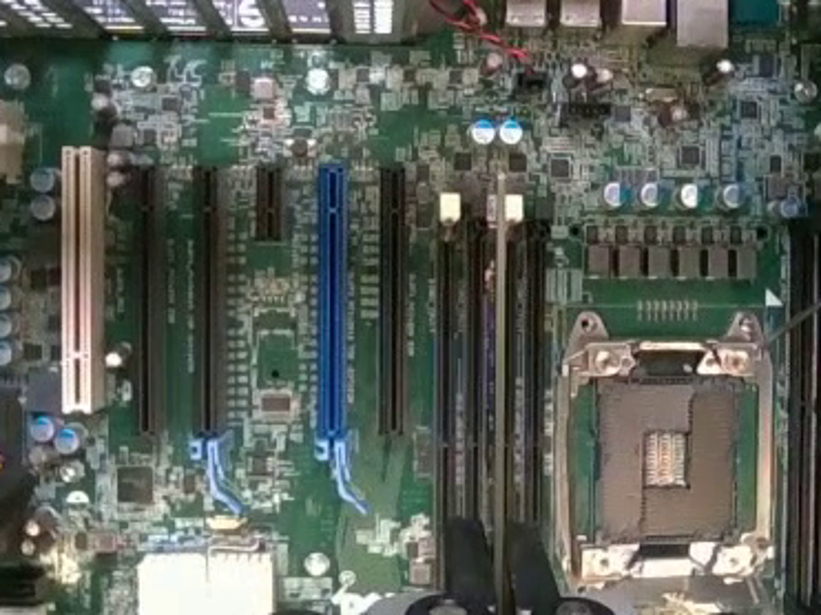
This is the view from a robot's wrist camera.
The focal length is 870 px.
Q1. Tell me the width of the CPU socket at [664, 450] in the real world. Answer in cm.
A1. 7.7

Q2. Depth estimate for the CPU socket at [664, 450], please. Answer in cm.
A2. 30.3

